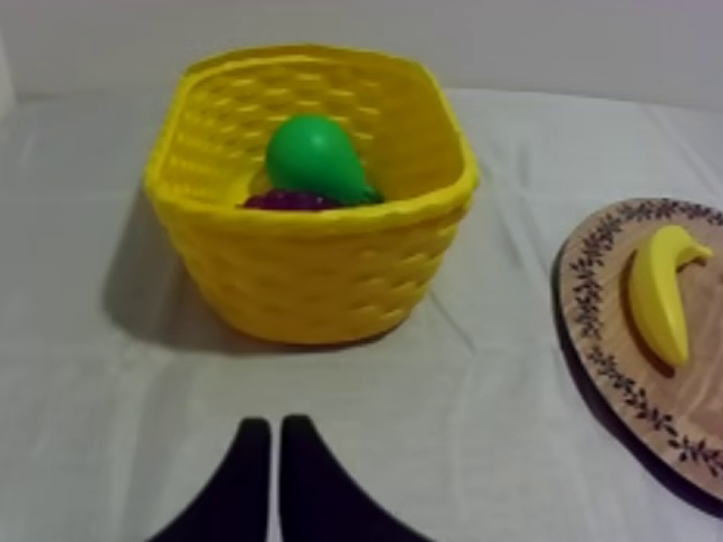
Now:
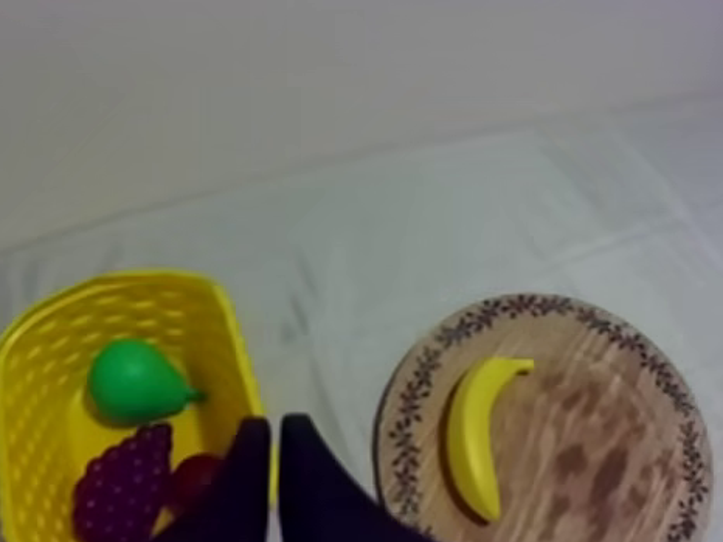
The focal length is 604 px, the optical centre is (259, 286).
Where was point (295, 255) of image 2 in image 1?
[485, 137]
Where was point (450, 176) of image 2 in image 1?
[635, 122]
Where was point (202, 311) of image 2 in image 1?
[402, 98]
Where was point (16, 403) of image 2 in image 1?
[191, 117]
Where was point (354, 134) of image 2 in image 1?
[551, 64]
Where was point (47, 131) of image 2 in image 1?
out of view
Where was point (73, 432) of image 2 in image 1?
[231, 195]
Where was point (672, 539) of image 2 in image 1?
out of view
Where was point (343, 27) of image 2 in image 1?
out of view
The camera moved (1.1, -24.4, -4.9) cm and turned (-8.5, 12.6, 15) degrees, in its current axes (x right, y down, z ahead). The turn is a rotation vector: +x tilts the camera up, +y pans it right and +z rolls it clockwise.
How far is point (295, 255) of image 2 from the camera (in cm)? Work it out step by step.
Same point in image 1: (485, 137)
Lens distortion: too large to triangulate
Depth by eye: about 62.4 cm
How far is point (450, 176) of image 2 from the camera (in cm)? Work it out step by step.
Same point in image 1: (635, 122)
Lens distortion: too large to triangulate
Depth by eye: about 67.1 cm
